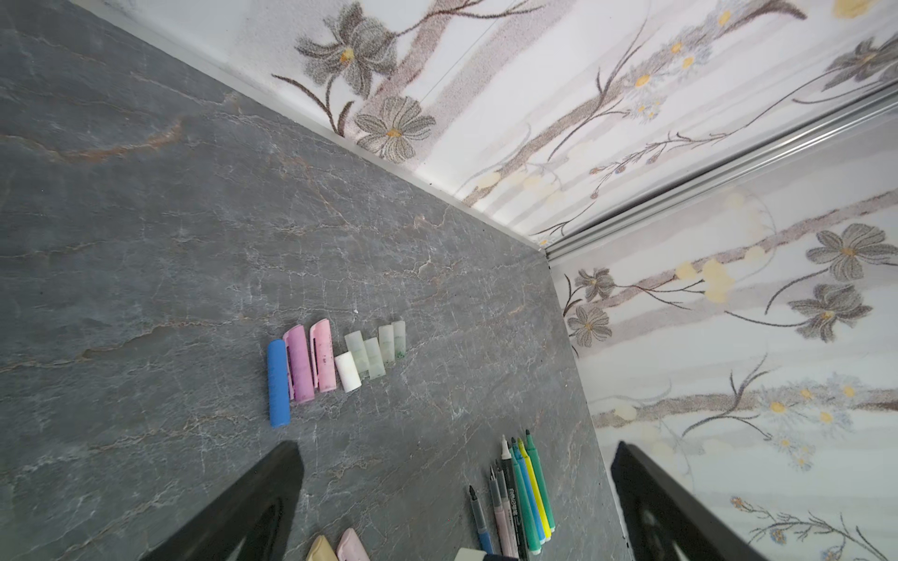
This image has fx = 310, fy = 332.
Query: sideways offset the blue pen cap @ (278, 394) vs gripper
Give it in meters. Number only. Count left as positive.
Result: 0.129
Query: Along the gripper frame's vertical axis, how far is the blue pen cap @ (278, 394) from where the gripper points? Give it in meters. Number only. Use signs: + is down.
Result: 0.086
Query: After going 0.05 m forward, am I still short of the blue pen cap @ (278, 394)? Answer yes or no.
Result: Yes
